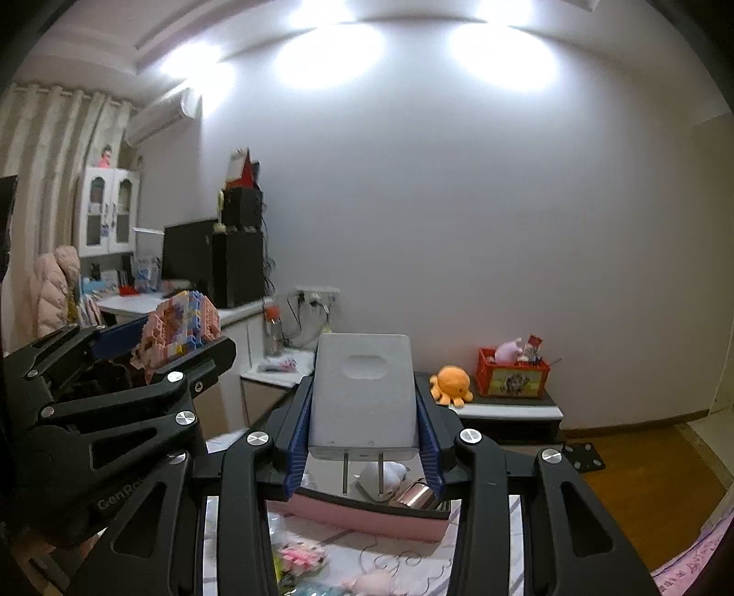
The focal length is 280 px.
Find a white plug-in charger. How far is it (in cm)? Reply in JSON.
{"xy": [362, 394], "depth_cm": 9.4}
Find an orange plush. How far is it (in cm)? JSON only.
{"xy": [452, 385], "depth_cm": 106.9}
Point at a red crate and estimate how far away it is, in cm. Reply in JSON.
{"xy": [512, 374], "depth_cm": 108.4}
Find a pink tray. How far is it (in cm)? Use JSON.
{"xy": [367, 518], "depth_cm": 23.9}
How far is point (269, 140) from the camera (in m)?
1.321
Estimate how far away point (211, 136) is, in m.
1.396
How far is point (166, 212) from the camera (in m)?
1.593
